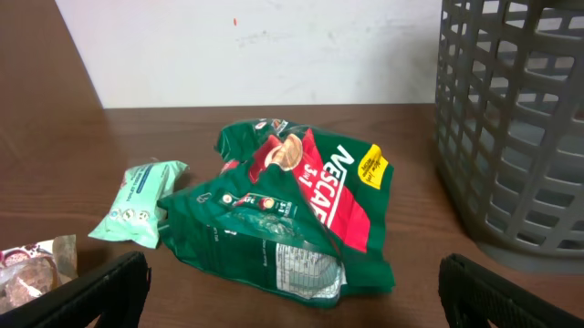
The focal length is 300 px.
By my estimate, the point at [35, 69] is 53.6 centimeters from the camera.
Along the camera's viewing axis, the point at [534, 117] is 19.0 centimeters out.
By my estimate, the point at [270, 54] is 57.3 centimeters from the camera.
